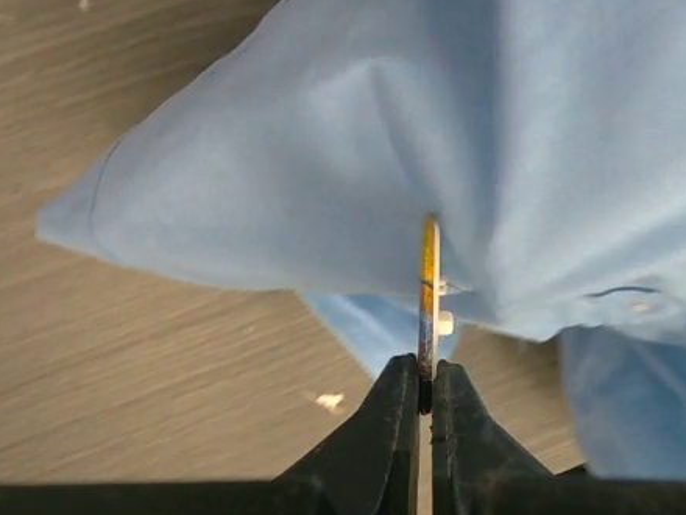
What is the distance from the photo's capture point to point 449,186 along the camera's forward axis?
142 millimetres

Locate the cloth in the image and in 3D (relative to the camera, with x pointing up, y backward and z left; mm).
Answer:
(585, 145), at (22, -126, -47)

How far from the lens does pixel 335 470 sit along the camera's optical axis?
0.082m

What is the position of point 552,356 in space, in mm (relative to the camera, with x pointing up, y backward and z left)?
(-50, -331, -107)

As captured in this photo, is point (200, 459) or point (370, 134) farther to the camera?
point (200, 459)

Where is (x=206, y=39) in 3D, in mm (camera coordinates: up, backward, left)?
(78, -255, 48)

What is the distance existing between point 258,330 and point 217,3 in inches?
5.19

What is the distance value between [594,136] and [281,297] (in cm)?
19.1

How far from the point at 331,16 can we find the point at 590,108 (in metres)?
0.063

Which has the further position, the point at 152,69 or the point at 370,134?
the point at 152,69

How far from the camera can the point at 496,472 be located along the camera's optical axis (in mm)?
79

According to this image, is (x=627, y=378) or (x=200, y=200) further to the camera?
(x=627, y=378)

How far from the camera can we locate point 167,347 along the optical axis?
297mm

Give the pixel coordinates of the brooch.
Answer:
(427,286)

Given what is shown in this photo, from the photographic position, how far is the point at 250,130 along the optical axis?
15.9cm

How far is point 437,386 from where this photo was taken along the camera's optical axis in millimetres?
118

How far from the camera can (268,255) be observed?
173 millimetres

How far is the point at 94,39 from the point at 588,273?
0.194 metres

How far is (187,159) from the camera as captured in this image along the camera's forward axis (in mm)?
167
